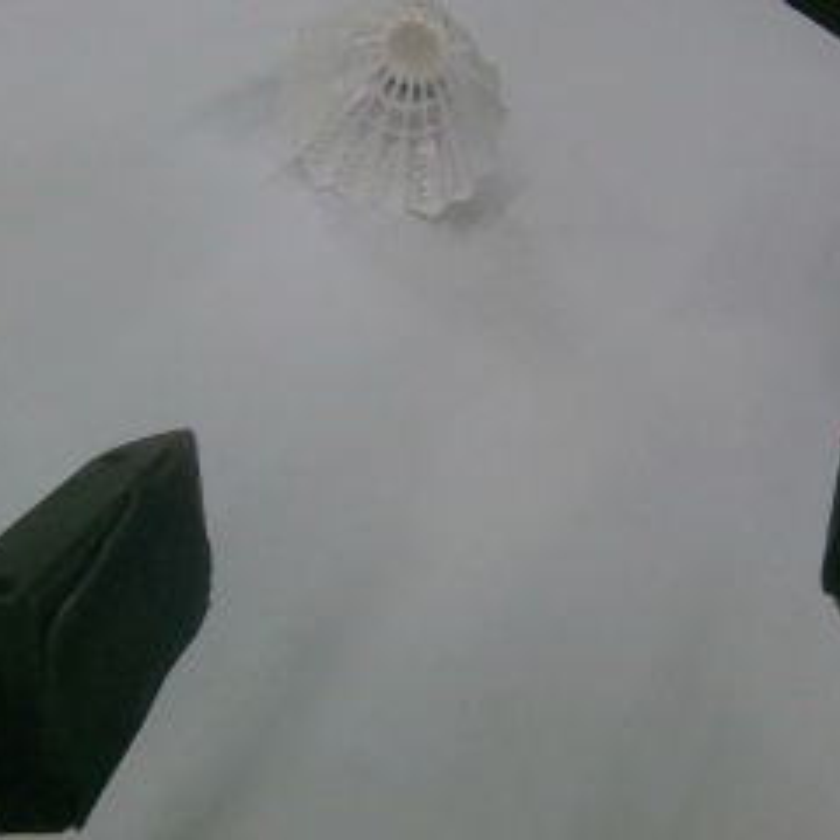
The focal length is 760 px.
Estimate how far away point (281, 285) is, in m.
0.209
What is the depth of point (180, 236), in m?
0.207
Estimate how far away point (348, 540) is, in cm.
18.1
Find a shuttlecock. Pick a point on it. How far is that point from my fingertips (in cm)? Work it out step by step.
Where the fingertips would meet: pixel (506, 470), depth ≈ 11.4 cm
Shuttlecock: pixel (400, 113), depth ≈ 25.2 cm
Forward = object depth - fingertip depth = 25.2 - 11.4 = 13.8 cm
Right of the fingertips ≈ -2.3 cm
Down from the fingertips ≈ -11.0 cm
Total distance = √(forward² + right² + down²) = √(13.8² + (-2.3)² + (-11.0)²) = 17.8 cm
